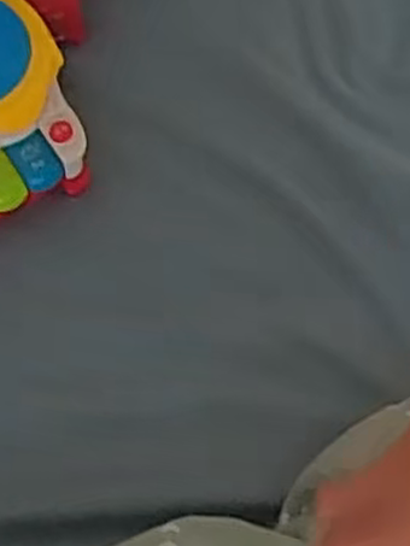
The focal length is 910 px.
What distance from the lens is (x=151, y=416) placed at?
1.877 feet

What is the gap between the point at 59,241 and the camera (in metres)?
0.61

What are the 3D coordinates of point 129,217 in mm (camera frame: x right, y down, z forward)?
(-52, -37, 623)

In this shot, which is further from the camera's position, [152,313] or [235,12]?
[235,12]

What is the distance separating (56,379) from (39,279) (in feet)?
0.22

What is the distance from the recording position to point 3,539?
1.759 ft

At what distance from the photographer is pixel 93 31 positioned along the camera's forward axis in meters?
0.66

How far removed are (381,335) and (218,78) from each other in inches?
8.41

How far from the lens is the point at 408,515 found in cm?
35.9

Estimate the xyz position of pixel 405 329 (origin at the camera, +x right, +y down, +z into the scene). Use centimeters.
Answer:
(12.9, 3.7, 60.2)

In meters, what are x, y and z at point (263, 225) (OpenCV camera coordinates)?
(0.039, -0.032, 0.631)

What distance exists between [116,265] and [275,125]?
15.5cm

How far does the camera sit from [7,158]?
0.59 meters

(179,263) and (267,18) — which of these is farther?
(267,18)

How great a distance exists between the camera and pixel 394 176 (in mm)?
646

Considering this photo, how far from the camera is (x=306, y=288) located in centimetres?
61.5

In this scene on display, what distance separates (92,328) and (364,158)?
0.23 metres

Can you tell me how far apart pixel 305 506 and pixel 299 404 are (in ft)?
0.23

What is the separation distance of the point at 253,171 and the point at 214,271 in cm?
8.0

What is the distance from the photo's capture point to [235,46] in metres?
0.67
